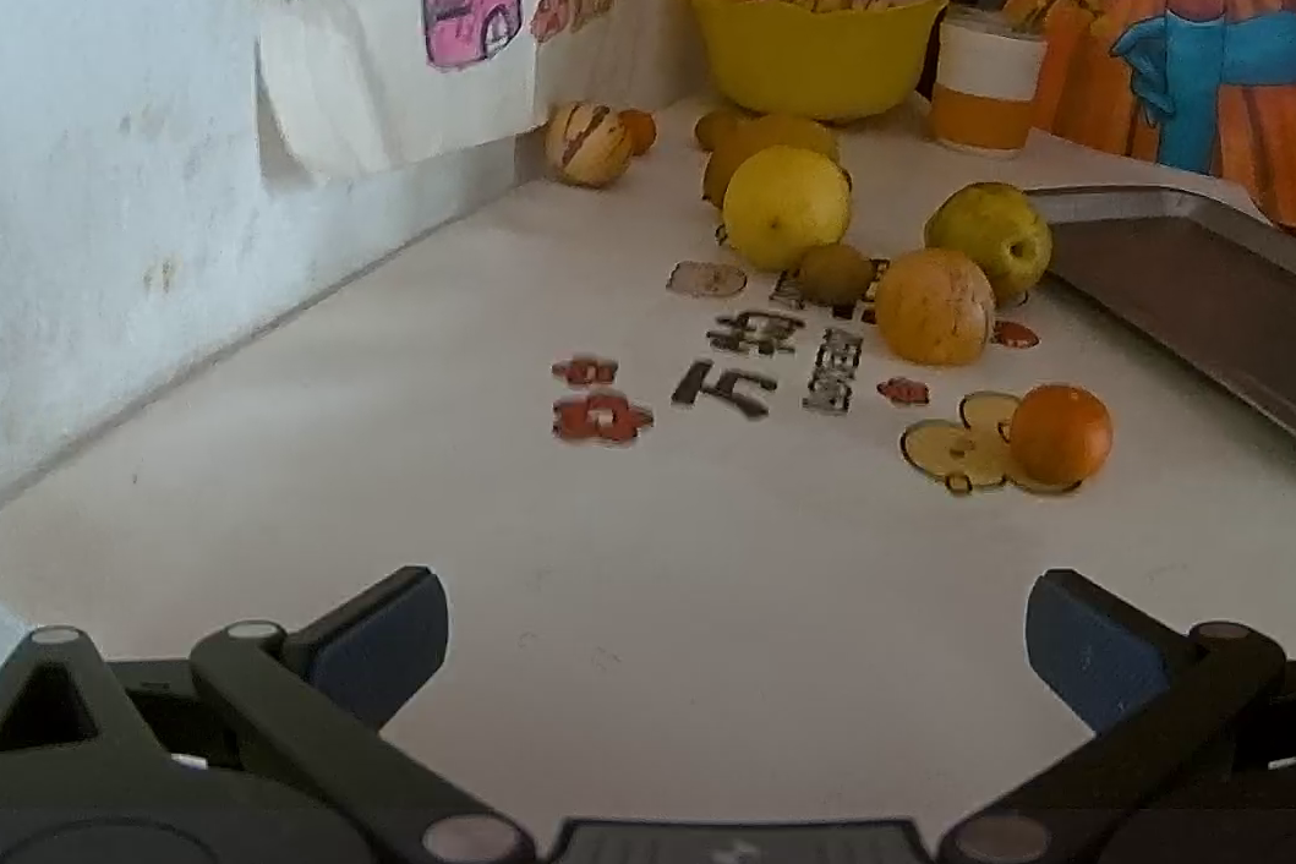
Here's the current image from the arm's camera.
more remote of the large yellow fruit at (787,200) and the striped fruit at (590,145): striped fruit
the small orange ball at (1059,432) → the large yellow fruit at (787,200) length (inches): 6
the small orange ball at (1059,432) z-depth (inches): 10
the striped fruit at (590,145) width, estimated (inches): 2
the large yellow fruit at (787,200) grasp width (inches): 2
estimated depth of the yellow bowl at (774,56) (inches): 25
